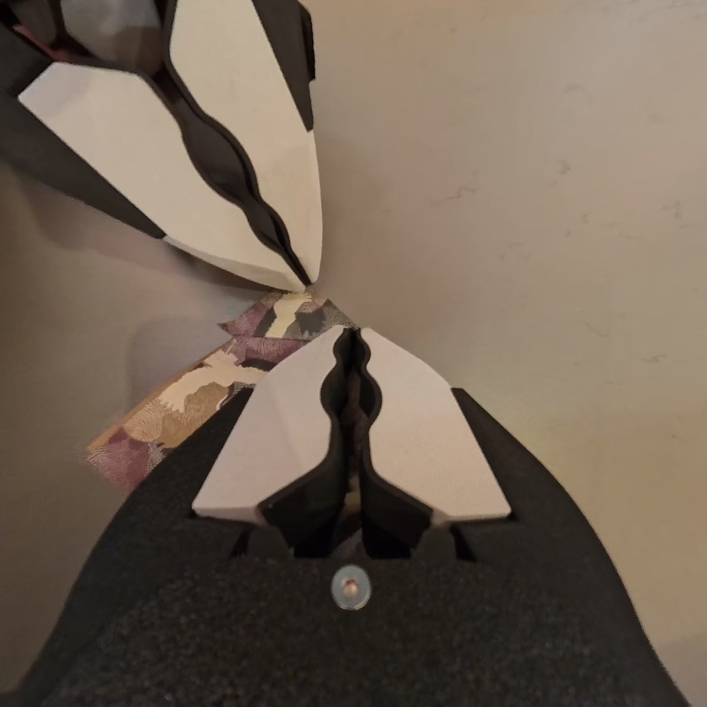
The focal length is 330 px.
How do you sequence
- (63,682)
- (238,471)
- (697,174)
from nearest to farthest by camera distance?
1. (63,682)
2. (238,471)
3. (697,174)

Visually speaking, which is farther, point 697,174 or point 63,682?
point 697,174

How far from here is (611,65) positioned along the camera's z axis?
0.175m

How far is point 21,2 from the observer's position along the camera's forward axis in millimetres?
72

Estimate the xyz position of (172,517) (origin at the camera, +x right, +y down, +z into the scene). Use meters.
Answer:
(-0.034, 0.031, 0.061)

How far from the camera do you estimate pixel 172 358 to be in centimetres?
14.3

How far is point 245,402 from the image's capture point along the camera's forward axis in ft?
0.289

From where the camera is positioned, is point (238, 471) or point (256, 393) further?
point (256, 393)

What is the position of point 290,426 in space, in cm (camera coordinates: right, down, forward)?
(-1.6, 1.8, 8.1)

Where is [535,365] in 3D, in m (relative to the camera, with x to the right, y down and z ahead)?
(0.081, 0.006, 0.145)

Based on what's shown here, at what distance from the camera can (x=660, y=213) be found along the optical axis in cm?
15.9

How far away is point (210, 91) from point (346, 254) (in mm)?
76

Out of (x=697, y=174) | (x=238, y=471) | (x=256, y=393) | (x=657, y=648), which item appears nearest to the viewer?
(x=238, y=471)

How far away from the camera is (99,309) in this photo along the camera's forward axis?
5.77 inches

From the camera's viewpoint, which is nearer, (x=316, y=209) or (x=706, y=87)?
(x=316, y=209)

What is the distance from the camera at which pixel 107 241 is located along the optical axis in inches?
6.01

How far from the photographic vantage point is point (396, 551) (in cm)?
12.9

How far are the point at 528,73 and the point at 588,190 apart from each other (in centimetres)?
7.1

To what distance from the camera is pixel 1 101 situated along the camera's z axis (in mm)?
78

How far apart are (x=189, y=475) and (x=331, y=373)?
0.046 metres

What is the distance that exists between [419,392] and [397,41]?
194mm

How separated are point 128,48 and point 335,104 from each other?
99mm
